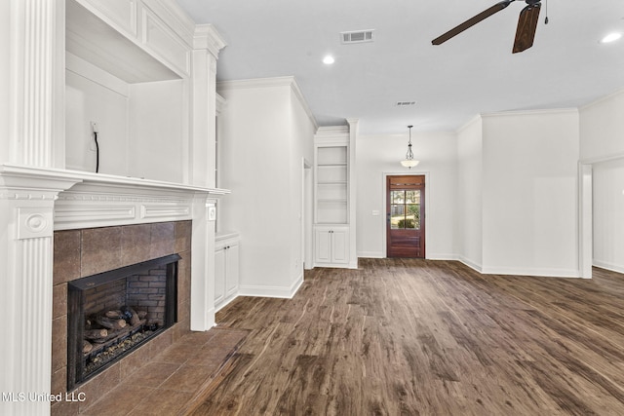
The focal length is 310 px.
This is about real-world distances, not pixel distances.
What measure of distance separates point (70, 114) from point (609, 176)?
8.67 metres

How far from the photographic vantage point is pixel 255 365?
7.82 ft

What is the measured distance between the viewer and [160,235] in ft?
8.21

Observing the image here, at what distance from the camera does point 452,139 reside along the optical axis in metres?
7.12

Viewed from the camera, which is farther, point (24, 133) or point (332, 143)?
point (332, 143)

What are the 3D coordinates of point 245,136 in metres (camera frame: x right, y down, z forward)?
(-0.91, -0.97, 4.24)

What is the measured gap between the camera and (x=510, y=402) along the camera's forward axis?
1.95 m

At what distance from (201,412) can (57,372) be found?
2.60 ft

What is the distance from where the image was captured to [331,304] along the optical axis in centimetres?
390

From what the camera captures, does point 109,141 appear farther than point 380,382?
Yes

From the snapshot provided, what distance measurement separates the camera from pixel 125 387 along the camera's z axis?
2018 mm

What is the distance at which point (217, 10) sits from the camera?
8.79 ft

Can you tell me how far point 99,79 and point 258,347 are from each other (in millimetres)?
2574

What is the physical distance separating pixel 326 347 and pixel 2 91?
104 inches

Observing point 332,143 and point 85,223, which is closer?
point 85,223

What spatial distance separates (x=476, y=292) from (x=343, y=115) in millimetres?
3677

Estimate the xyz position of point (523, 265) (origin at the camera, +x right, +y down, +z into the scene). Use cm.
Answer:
(379, 103, 558)

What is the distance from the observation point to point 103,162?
2518mm

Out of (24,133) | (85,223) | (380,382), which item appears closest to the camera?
(24,133)

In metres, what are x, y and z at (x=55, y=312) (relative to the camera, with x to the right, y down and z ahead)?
(-1.33, 0.54, 1.61)

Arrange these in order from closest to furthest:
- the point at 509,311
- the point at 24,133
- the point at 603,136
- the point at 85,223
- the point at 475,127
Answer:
the point at 24,133
the point at 85,223
the point at 509,311
the point at 603,136
the point at 475,127

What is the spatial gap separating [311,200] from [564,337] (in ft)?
14.0

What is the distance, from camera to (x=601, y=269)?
6125 mm
